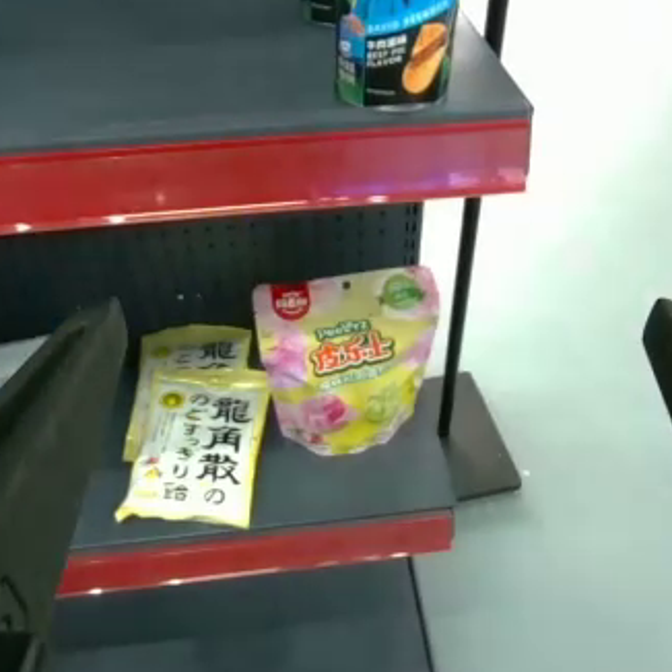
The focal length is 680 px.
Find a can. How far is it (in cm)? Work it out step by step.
Position in the image: (394, 7)
Edges: (337, 42), (452, 42)
Span in the image = 452 - 337 = 115 px
Physical span: about 6.1 cm
Distance from the camera = focal length * physical span / span in the image = 680 * 6.1 / 115 = 36.1 cm
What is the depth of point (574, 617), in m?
1.17
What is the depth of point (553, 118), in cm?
221.0
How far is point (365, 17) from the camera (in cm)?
34.2
